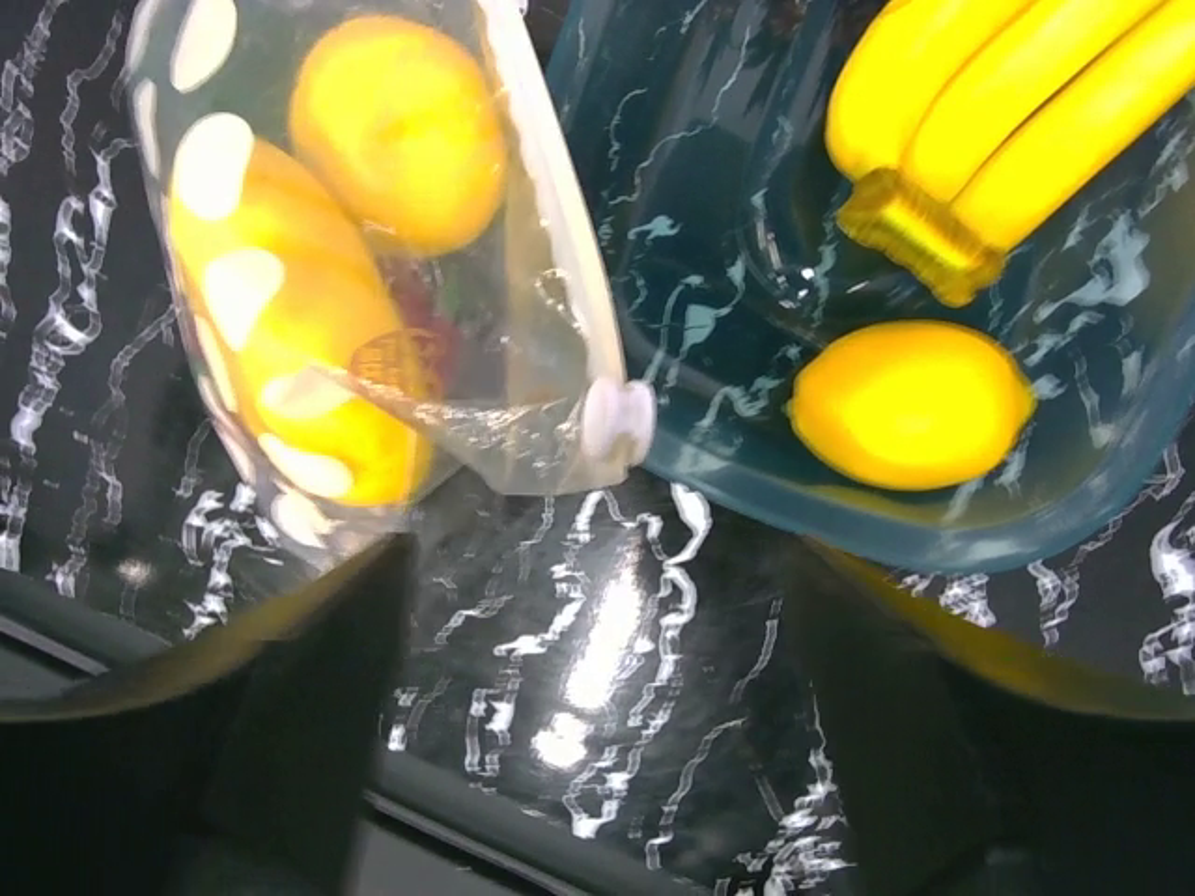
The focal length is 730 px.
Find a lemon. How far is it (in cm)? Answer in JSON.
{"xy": [912, 402], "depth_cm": 27.5}
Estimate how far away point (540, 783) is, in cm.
36.4
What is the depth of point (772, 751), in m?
0.352
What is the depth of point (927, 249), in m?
0.230
